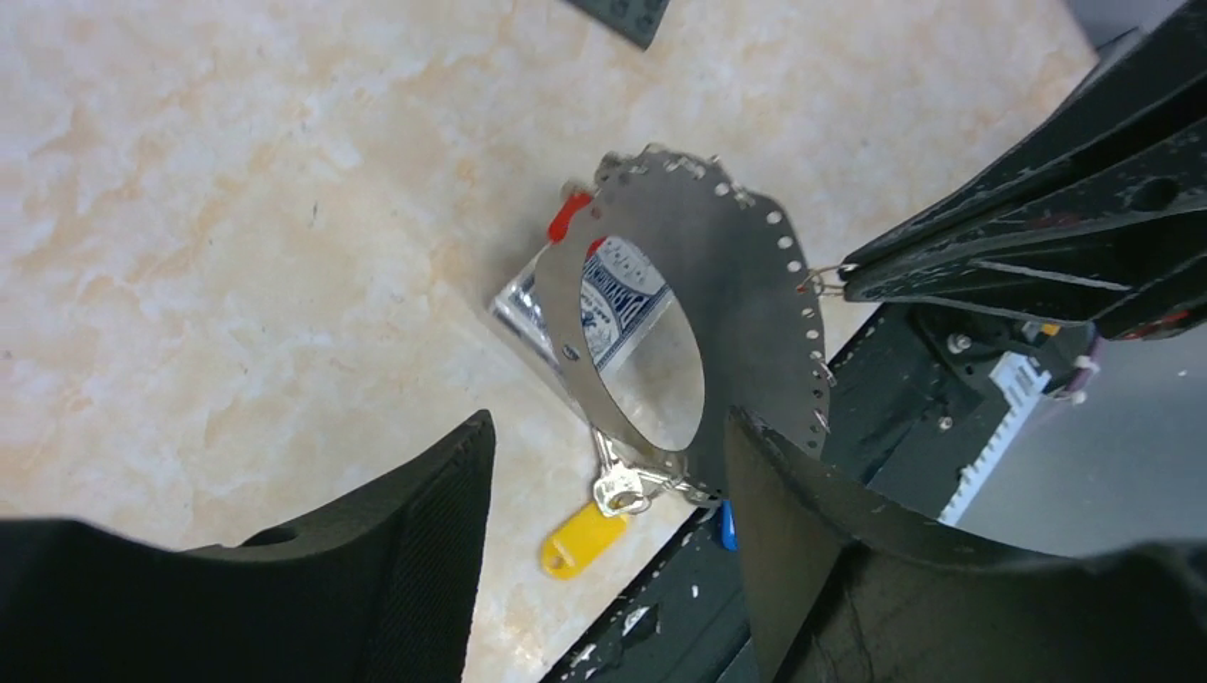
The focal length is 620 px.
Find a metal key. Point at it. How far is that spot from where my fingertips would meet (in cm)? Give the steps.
Where the fingertips would meet: pixel (613, 422), depth ≈ 14.9 cm
Metal key: pixel (618, 490), depth ≈ 30.6 cm
Ahead = object depth - fingertip depth = 30.6 - 14.9 = 15.7 cm
Right of the fingertips ≈ 0.2 cm
Down from the fingertips ≈ 5.4 cm
Straight-line distance = √(ahead² + right² + down²) = √(15.7² + 0.2² + 5.4²) = 16.6 cm
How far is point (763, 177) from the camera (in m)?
0.369
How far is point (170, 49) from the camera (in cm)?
26.2
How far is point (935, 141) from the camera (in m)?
0.431
